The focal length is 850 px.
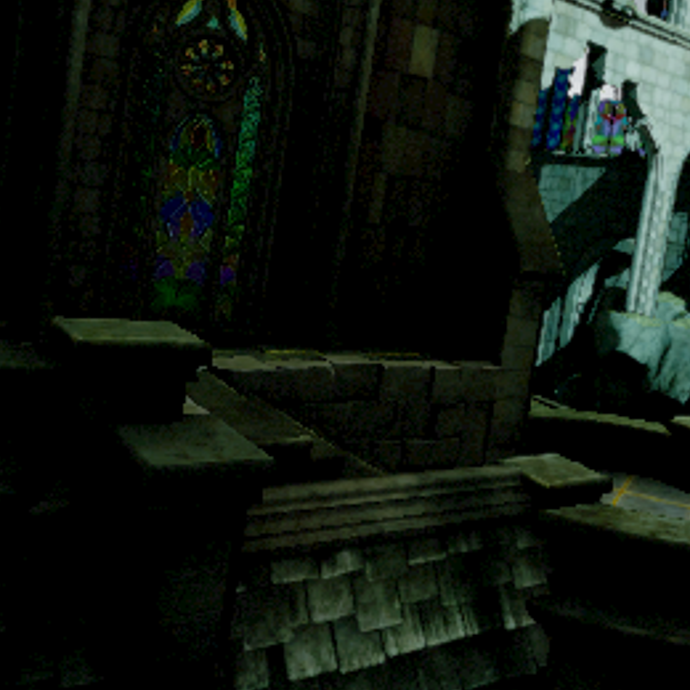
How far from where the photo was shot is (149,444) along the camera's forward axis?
6545mm

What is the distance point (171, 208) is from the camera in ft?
47.6

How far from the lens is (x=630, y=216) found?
25.2 m

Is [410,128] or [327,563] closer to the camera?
[327,563]

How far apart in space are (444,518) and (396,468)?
3.50m

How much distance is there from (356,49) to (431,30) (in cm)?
144

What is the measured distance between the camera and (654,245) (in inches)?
822

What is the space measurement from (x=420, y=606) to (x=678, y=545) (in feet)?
8.48

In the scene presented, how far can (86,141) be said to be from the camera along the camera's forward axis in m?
10.5

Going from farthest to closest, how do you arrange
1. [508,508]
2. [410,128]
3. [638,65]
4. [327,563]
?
[638,65], [410,128], [508,508], [327,563]

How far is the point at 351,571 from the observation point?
768 centimetres

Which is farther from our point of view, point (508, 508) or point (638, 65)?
point (638, 65)

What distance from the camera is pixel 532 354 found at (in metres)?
12.7

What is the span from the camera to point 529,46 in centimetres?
1240

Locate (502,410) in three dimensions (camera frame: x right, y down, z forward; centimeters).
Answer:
(241, 96, 1266)

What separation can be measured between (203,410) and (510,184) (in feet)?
20.7

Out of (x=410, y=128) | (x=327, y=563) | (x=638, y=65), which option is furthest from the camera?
(x=638, y=65)

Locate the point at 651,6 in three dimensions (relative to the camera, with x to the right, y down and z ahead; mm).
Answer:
(9580, -10679, 24621)

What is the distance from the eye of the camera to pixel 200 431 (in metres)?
6.98

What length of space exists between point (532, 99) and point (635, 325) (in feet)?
32.6

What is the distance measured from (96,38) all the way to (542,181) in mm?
21100

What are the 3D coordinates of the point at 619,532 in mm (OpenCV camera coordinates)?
(2752, 1867, 8264)
